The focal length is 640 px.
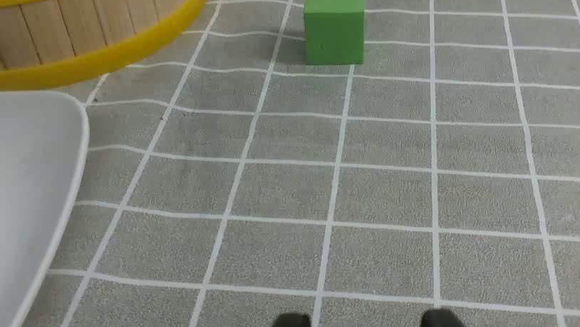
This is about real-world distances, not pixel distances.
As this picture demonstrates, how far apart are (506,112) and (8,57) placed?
263 mm

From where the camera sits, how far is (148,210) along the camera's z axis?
292mm

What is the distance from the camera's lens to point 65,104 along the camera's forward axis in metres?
0.316

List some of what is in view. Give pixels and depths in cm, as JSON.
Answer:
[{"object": "green cube", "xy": [334, 23], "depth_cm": 35.5}]

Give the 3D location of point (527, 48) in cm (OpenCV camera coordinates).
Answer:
(13.9, -6.7, 37.6)

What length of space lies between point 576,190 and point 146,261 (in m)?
0.193

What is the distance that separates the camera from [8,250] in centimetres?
27.3

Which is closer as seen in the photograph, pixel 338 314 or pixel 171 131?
pixel 338 314

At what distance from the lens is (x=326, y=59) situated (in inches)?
14.56

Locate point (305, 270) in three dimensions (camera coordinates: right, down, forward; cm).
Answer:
(0.6, 4.4, 26.4)

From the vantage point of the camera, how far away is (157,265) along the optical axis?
269 millimetres

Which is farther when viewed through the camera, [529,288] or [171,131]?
[171,131]

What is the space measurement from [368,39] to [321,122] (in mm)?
84

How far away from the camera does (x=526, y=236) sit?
271 mm

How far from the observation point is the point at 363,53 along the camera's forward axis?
36.7 centimetres

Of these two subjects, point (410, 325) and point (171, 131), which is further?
point (171, 131)

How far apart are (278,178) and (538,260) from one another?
12.1 cm

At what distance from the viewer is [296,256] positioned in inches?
10.61
